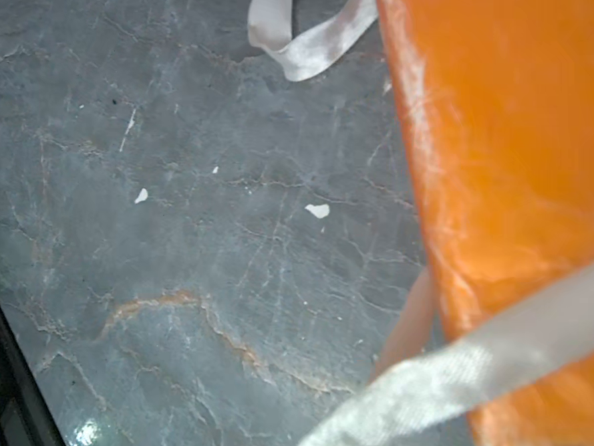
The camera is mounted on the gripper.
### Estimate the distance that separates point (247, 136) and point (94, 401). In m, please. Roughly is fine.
~0.16 metres

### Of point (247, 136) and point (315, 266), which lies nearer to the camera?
point (315, 266)

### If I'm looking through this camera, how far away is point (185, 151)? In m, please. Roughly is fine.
~0.24 metres

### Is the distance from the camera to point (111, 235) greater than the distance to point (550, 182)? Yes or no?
yes

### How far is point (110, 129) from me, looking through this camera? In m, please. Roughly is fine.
~0.28 metres

